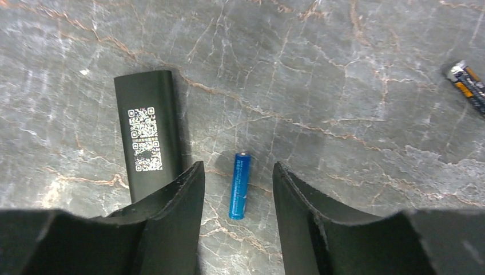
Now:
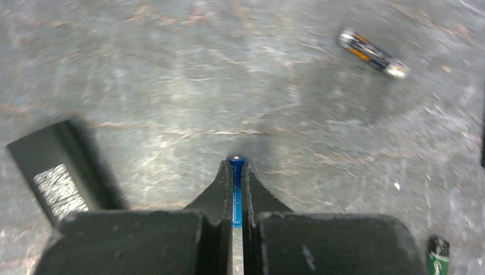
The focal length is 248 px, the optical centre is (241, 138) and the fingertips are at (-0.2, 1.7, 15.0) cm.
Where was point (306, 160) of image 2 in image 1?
[372, 176]
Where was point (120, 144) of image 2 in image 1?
[204, 106]
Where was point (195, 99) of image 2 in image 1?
[285, 86]
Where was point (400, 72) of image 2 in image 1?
out of view
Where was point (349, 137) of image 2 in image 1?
[424, 168]
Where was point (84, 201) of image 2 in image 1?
[159, 145]
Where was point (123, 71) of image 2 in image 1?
[229, 42]
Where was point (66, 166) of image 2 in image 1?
[155, 110]
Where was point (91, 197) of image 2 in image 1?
[166, 144]
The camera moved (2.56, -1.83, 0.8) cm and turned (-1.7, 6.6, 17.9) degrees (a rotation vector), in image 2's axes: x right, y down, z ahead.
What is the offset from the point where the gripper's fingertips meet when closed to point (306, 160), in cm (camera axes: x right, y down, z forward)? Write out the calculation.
Match in image 1: (372, 176)
Lens distortion: small
Corrected for the turn = (372, 176) rotated by (1.7, -6.6, -17.9) degrees = (341, 131)
Disparity in x = 341 − 306 = 35 px
Pixels from centre = 341 − 241 = 100 px
Depth = (focal length × move right − pixels from centre × move ahead) ÷ disparity = (248 × 2.56 − 100 × 0.8) ÷ 35 = (634.88 − 80) ÷ 35 = 554.88 ÷ 35 = 15.9 cm
Right of the camera = (x − centre x) × depth ÷ focal length = (306 − 241) × 15.9 ÷ 248 = 4.2 cm
Down from the camera = (y − centre y) × depth ÷ focal length = (160 − 138) × 15.9 ÷ 248 = 1.4 cm
From the fingertips = (right, down, depth) − fingertips = (4.2, 1.4, 15.9) − (-0.2, 1.7, 15.0) = (4.4, -0.3, 0.9) cm
Between the fingers? maybe
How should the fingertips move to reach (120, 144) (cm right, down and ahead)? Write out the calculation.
Match in image 1: (204, 106)
Lens distortion: small
Corrected for the turn = (204, 106) rotated by (1.7, -6.6, -17.9) degrees = (165, 116)
Disparity in x = 165 − 120 = 45 px
Pixels from centre = 165 − 241 = -76 px
Depth = (focal length × move right − pixels from centre × move ahead) ÷ disparity = (248 × 2.56 − (-76) × 0.8) ÷ 45 = (634.88 − (-60.8)) ÷ 45 = 695.68 ÷ 45 = 15.5 cm
Right of the camera = (x − centre x) × depth ÷ focal length = (120 − 241) × 15.5 ÷ 248 = -7.6 cm
Down from the camera = (y − centre y) × depth ÷ focal length = (144 − 138) × 15.5 ÷ 248 = 0.4 cm
From the fingertips = (right, down, depth) − fingertips = (-7.6, 0.4, 15.5) − (-0.2, 1.7, 15.0) = (-7.4, -1.3, 0.5) cm
Between the fingers? no
